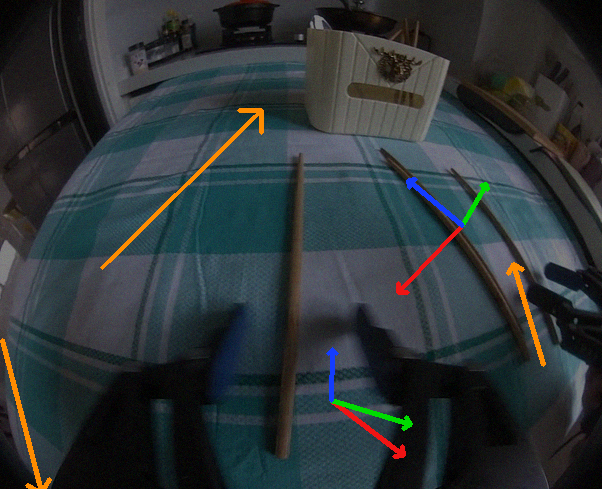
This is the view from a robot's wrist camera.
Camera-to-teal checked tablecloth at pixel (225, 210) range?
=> 0.170 meters
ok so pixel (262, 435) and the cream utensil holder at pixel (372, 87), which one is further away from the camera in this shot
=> the cream utensil holder at pixel (372, 87)
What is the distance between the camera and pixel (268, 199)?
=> 0.177 meters
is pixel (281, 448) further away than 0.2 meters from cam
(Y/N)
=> N
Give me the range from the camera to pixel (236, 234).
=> 0.157 meters
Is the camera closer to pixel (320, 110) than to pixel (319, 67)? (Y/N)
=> N
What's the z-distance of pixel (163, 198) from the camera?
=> 0.177 meters
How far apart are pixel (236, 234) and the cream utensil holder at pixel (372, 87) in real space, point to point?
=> 0.205 meters
